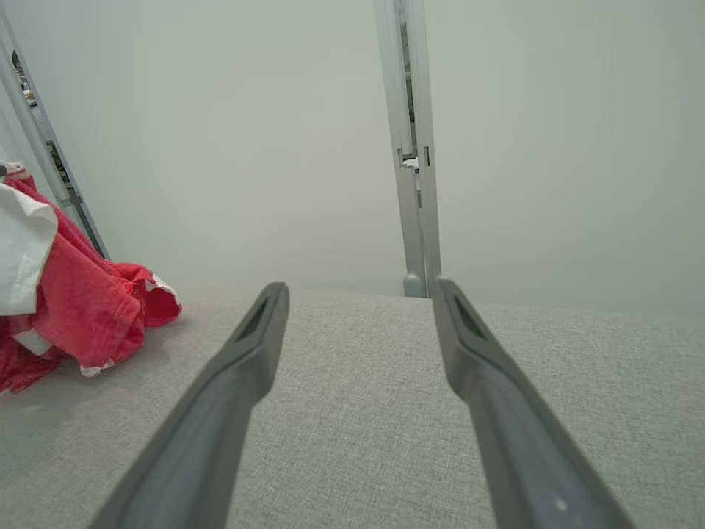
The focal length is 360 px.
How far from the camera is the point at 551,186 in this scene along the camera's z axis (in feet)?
2.01

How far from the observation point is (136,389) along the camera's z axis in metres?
0.36

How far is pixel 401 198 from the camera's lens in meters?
0.73

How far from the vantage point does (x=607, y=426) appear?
0.24 m

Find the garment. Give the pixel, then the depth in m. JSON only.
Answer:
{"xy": [76, 317], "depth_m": 0.348}

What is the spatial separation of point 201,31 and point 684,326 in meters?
0.92

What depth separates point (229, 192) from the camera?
0.89 meters

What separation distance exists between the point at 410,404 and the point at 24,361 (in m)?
0.42

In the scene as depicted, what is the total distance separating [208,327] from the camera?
45.1 cm

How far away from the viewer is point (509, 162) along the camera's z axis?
62.2 cm

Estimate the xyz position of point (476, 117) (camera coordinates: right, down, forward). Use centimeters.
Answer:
(21.0, -25.0, 61.2)

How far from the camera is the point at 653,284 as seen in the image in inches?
24.20

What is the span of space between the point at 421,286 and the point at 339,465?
0.57m

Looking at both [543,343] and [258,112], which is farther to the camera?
[258,112]

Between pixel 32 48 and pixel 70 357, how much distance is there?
102.0cm

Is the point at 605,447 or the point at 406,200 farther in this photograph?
the point at 406,200

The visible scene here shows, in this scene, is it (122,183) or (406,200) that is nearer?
(406,200)

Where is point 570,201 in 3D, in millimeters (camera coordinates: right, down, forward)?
(369, -106, 612)
